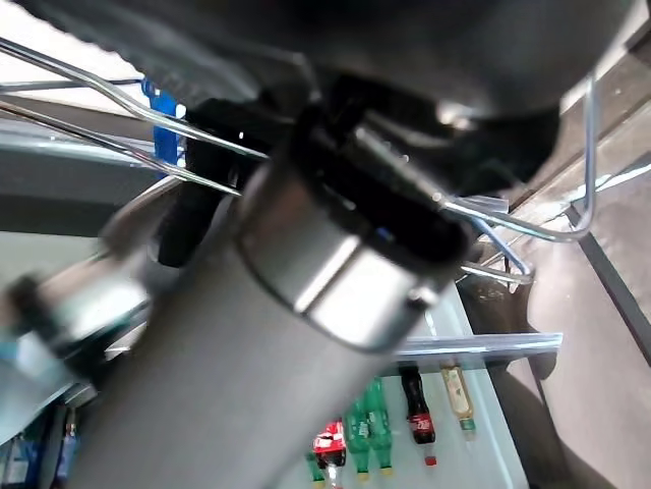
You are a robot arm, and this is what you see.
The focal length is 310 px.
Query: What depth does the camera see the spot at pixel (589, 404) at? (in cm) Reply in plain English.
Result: The depth is 88.4 centimeters.
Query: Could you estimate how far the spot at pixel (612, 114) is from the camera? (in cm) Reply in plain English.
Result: About 68.8 centimeters from the camera.
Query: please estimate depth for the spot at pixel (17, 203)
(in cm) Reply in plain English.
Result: Roughly 69.0 centimeters.
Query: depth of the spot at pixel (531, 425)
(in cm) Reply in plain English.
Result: It's about 102.6 centimeters away.
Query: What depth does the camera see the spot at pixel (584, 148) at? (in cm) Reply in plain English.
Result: 74.9 centimeters or so.
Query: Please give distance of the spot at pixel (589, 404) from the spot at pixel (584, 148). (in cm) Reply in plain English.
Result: It comes to 72.4 centimeters.
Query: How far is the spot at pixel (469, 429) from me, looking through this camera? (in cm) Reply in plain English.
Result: 81.9 centimeters, roughly.
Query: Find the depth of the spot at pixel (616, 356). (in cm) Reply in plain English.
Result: Estimated at 83.7 centimeters.
